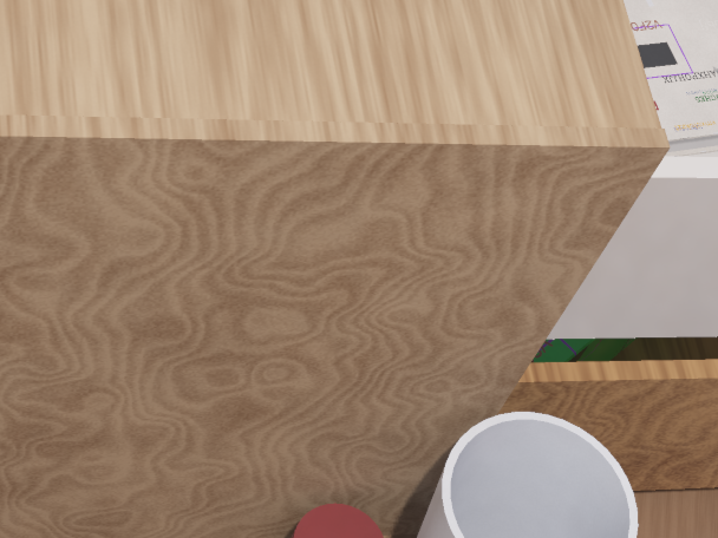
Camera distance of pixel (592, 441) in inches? roughly 25.2 in
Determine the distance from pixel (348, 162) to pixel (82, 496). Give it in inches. roughly 8.4 in
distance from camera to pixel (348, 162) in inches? roughly 19.4 in
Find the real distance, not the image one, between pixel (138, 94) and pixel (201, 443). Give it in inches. roughly 7.2 in
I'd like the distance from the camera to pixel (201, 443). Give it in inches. roughly 24.6 in
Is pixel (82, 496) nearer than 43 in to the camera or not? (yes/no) yes
